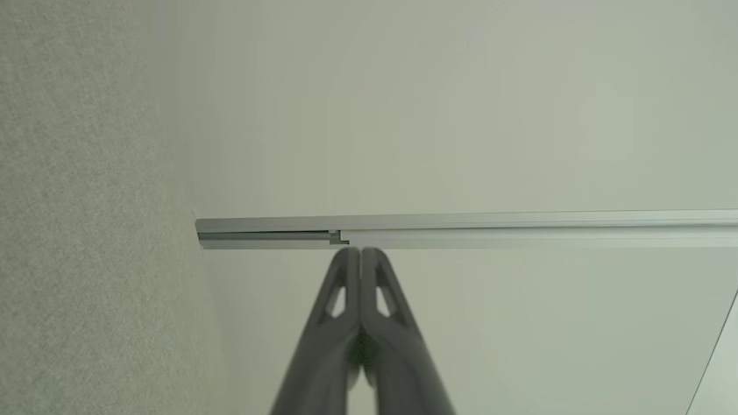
whats closer to the camera pixel x=88, y=271 or pixel x=138, y=345
pixel x=88, y=271
whats closer to the camera pixel x=443, y=178 or pixel x=127, y=288
pixel x=127, y=288
How far does pixel x=127, y=288 sit from pixel x=443, y=178, in cm? Just the number.
52.6
Depth reading at pixel x=247, y=246, in cm? Just the number.
75.5
Taking 40 centimetres as the threshold, is pixel x=232, y=148 beyond it from the camera?
Yes.
what's the real distance pixel x=232, y=148 to pixel x=229, y=183
Give it in cm. Just the number.
6.1
Guess how far pixel x=229, y=183 is from the lens. Give it in cm. Just the number.
71.7
